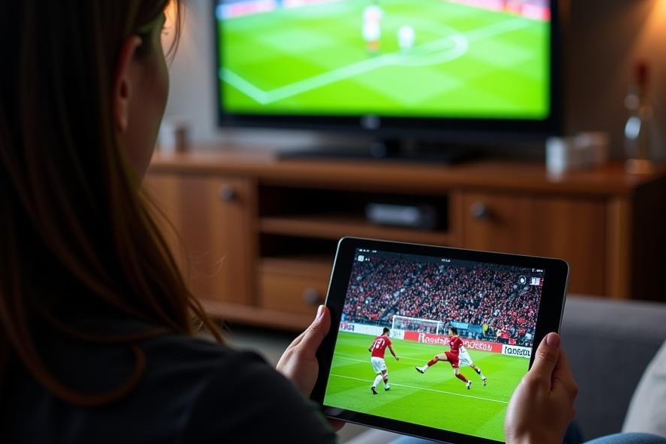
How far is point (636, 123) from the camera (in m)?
3.135
